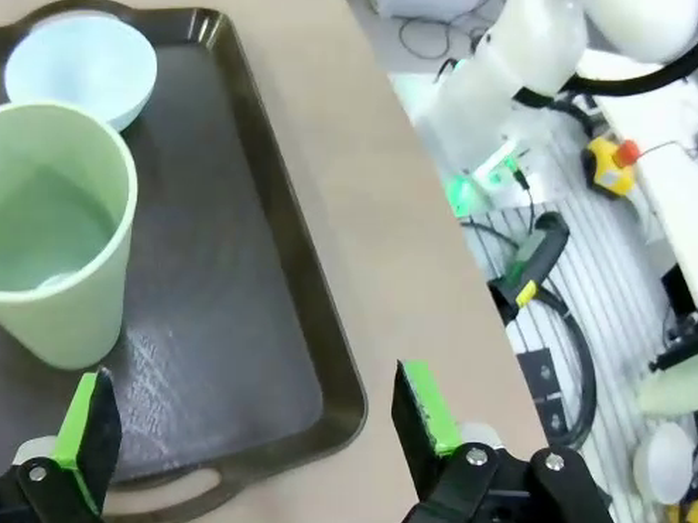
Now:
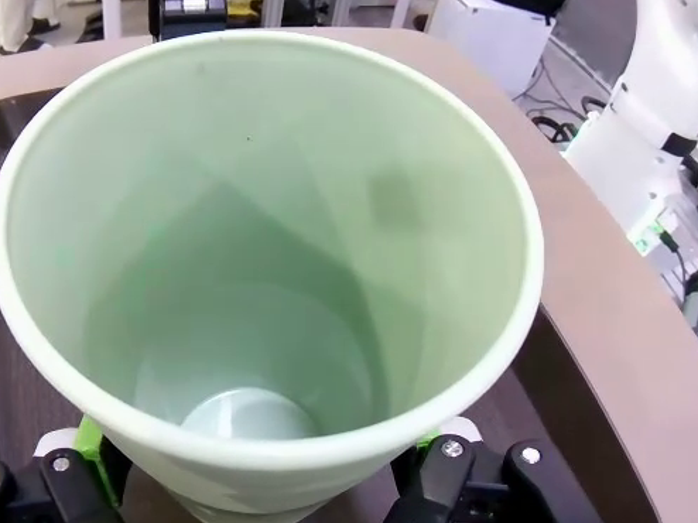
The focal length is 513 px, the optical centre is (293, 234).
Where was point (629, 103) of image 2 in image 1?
[490, 55]
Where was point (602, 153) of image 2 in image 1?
[463, 93]
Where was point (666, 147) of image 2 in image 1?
[518, 98]
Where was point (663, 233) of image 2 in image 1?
[517, 172]
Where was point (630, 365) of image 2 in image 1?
[394, 276]
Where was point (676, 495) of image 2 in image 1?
hidden
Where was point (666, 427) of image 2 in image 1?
[416, 331]
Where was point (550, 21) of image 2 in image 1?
out of view
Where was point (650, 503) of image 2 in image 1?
[358, 380]
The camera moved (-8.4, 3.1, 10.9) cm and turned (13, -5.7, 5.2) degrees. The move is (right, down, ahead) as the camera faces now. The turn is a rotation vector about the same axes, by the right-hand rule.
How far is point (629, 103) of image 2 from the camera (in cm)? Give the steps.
In image 1: (490, 55)
Lens distortion: too large to triangulate
Depth ≈ 44.5 cm
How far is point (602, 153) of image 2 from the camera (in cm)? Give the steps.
In image 1: (463, 93)
Lens distortion: too large to triangulate
Depth ≈ 49.9 cm
